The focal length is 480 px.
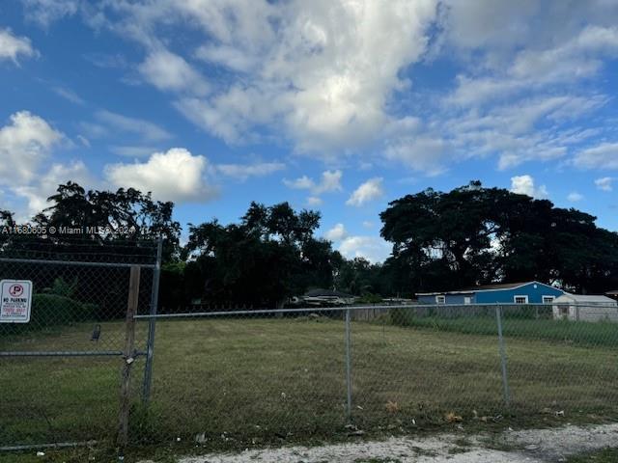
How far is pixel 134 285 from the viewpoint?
5.03 metres

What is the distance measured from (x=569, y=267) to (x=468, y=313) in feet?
152

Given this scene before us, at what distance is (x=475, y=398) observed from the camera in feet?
24.8

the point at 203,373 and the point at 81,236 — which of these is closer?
the point at 203,373

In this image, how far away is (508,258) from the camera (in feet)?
169

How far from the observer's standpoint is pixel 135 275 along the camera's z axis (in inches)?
199

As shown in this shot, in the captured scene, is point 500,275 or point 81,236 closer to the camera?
point 81,236

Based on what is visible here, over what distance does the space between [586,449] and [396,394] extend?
3326 mm

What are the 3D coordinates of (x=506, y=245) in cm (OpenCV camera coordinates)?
(2253, 160, 5506)

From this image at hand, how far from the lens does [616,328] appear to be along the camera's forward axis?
12008mm

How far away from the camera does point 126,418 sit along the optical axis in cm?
489

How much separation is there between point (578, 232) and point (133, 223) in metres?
49.8

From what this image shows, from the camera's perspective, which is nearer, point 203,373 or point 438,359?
point 203,373

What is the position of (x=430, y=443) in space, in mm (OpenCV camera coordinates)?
(1314, 2299, 5234)

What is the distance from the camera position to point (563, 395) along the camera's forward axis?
7840mm

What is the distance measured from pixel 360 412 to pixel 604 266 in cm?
5688

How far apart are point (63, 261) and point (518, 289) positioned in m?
41.3

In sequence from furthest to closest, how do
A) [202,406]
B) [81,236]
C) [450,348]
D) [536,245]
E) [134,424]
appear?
1. [536,245]
2. [81,236]
3. [450,348]
4. [202,406]
5. [134,424]

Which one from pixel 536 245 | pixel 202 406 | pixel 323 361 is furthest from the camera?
pixel 536 245

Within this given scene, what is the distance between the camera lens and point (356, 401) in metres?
7.56

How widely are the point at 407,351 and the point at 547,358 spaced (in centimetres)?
363

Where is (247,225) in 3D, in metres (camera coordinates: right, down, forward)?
(-6.13, -0.63, 48.28)

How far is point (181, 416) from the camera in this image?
6.18 metres
